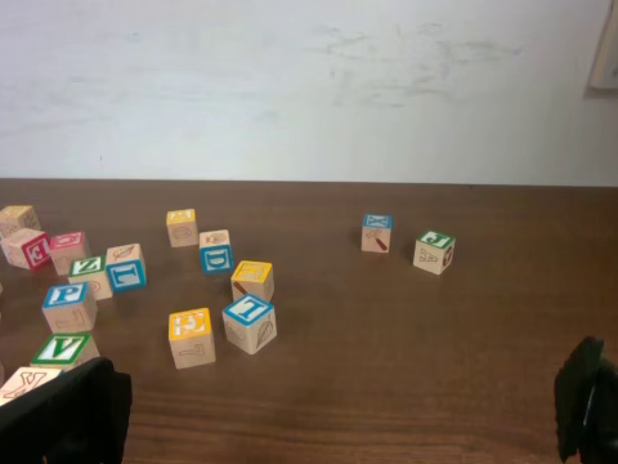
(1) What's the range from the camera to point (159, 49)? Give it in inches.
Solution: 22 inches
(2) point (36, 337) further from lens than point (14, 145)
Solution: Nope
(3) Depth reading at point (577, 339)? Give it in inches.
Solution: 13 inches
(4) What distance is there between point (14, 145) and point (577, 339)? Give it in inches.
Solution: 30 inches
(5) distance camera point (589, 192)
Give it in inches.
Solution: 23 inches
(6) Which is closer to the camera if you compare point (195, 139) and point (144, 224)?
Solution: Point (144, 224)
